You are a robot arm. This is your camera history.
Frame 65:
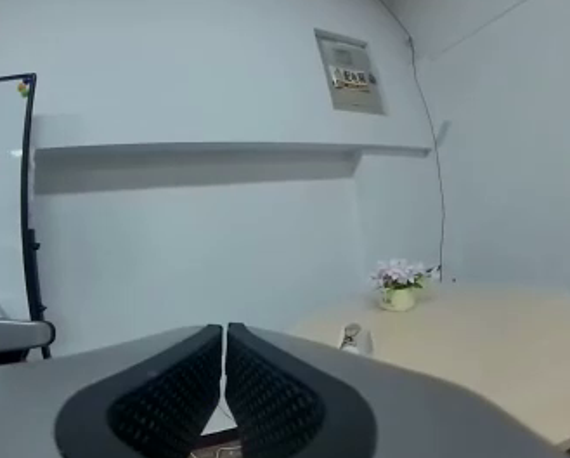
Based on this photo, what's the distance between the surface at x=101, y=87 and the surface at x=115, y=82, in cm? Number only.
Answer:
6.4
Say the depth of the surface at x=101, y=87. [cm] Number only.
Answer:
81.5
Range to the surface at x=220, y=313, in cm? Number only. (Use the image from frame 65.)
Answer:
117.1
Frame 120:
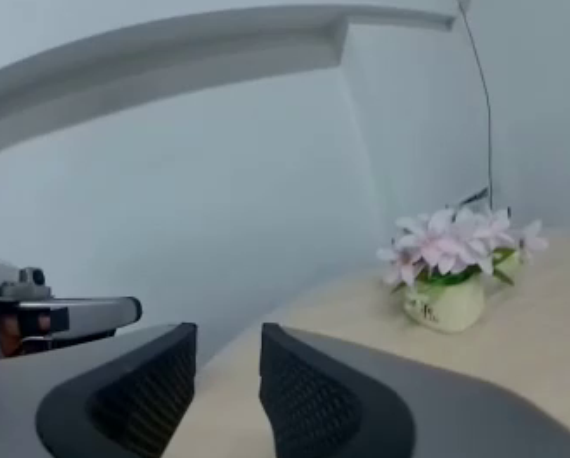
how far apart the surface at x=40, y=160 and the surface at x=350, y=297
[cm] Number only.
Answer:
87.1
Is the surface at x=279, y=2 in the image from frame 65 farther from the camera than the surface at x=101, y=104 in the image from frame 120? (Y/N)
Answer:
Y
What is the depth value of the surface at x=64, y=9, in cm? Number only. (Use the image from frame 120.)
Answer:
36.9
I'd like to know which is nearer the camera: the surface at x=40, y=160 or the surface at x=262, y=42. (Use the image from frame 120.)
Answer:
surface at x=40, y=160
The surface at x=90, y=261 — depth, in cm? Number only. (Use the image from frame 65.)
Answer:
91.1
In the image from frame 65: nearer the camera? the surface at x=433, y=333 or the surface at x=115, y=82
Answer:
surface at x=433, y=333
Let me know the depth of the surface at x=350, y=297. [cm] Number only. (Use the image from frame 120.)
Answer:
53.6
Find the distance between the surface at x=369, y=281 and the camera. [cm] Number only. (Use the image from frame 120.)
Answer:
57.1
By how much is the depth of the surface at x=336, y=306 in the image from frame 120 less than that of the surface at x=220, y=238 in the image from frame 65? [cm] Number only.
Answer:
67.0
